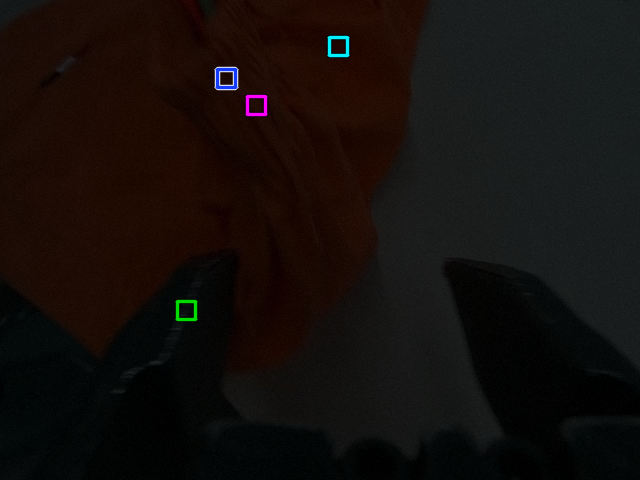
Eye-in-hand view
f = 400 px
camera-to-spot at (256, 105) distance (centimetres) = 9
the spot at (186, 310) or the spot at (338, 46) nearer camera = spot at (186, 310)
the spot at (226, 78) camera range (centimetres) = 8
